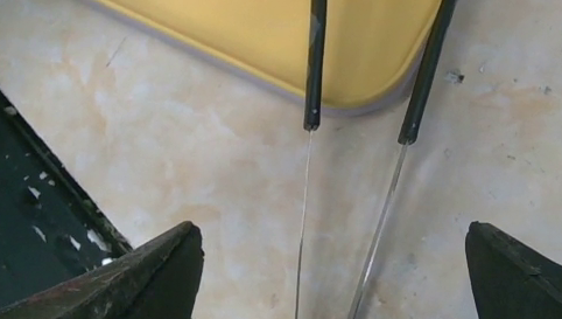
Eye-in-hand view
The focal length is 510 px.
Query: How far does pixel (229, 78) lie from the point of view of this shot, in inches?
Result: approximately 10.5in
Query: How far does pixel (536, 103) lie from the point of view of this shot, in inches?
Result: approximately 8.7in
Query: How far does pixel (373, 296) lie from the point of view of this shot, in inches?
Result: approximately 8.4in
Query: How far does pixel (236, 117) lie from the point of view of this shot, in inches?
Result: approximately 10.2in
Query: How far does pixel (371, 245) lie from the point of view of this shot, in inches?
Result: approximately 8.7in
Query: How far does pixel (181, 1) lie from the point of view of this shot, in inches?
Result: approximately 11.0in
